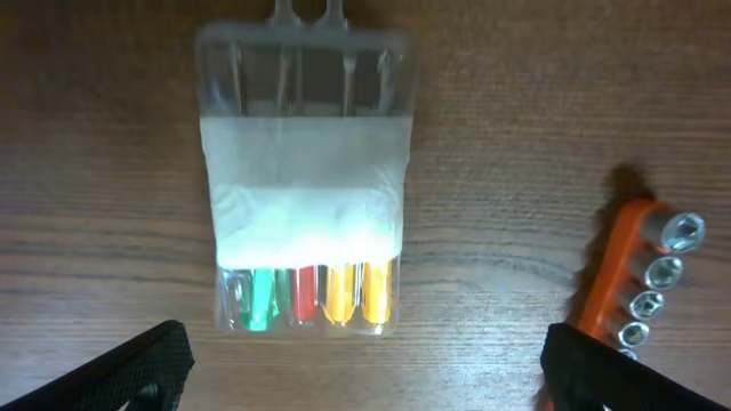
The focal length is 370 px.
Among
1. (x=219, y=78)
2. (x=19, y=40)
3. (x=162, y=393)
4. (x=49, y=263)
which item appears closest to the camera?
(x=162, y=393)

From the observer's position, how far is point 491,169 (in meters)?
0.151

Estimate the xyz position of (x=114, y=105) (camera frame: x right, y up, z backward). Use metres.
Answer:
(-0.097, 0.038, -0.143)

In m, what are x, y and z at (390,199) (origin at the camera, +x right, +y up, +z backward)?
(0.009, 0.002, -0.124)

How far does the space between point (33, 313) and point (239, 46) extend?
6.08 inches

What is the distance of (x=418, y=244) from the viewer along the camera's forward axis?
15.8 centimetres

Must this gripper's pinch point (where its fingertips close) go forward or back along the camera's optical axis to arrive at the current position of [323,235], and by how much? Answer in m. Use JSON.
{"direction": "forward", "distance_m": 0.029}

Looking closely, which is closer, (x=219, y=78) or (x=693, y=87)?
(x=219, y=78)

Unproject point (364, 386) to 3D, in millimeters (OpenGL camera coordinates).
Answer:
(1, -86, -174)

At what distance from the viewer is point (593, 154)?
0.150m

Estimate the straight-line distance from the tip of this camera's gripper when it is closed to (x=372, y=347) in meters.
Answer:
0.080

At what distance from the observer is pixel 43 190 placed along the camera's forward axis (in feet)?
0.494

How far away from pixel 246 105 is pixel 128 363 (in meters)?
0.075

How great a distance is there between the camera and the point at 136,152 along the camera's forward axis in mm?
148

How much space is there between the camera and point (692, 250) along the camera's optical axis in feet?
0.525

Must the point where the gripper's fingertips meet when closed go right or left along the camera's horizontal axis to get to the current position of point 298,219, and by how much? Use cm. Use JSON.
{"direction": "left", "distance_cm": 2.0}

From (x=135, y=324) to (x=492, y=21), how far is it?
19.6cm

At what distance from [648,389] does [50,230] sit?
20.3cm

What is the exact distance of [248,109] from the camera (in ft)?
0.371

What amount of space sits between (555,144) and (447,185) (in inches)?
1.83

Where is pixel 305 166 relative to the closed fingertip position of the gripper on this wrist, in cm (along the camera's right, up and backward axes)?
(-1.8, 4.7, -2.1)

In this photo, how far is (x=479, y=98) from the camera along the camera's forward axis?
0.474 ft

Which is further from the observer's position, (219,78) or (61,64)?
(61,64)

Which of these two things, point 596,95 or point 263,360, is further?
point 263,360

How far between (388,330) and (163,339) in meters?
0.103

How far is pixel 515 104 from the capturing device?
0.145 m

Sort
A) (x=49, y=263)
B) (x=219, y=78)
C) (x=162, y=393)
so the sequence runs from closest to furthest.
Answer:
(x=162, y=393)
(x=219, y=78)
(x=49, y=263)
